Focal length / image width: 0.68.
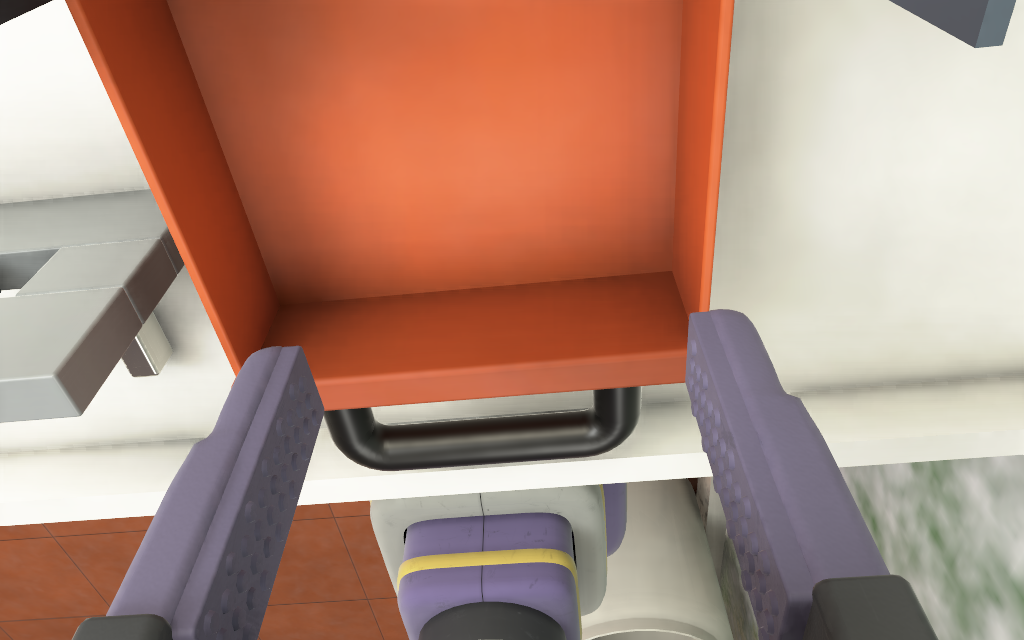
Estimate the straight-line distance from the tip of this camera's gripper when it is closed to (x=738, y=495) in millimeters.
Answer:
50

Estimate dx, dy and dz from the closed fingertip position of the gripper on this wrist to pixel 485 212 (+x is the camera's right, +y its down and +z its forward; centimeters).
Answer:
(-0.6, -4.2, 9.1)

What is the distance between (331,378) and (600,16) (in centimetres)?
12.6

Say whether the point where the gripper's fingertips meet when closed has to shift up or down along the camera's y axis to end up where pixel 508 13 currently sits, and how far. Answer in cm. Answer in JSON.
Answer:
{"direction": "up", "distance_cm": 8.9}

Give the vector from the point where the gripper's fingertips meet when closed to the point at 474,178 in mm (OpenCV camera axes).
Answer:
(-9, -51, 84)

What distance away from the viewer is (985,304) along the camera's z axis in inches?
10.83

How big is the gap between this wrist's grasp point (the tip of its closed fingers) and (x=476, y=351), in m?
0.081

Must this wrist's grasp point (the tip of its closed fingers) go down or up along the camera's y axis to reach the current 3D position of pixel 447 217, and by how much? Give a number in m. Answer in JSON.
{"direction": "up", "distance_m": 0.040}

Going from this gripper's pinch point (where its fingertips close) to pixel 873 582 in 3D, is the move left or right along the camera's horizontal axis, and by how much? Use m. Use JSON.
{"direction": "right", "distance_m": 0.043}

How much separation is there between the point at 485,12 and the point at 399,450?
0.458 ft

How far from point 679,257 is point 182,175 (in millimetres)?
144

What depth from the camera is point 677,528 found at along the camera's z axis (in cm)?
129.0

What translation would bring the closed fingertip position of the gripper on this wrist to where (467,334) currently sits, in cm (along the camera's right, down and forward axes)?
(-1.1, -0.3, 8.8)

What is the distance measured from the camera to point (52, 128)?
23.1cm

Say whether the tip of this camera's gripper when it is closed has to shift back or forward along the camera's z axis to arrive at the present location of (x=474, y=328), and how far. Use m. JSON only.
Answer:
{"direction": "forward", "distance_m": 0.090}

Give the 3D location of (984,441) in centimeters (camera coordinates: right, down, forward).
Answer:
(18.7, 4.8, 27.9)

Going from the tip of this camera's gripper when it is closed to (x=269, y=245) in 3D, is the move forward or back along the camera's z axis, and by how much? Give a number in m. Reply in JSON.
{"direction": "forward", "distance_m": 0.098}

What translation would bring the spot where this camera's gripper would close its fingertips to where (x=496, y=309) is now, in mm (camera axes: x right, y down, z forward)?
(-2, -11, 97)

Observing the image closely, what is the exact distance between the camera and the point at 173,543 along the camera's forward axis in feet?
0.305

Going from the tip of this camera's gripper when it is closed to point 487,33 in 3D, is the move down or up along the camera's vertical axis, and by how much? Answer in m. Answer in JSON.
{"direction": "up", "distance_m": 0.085}
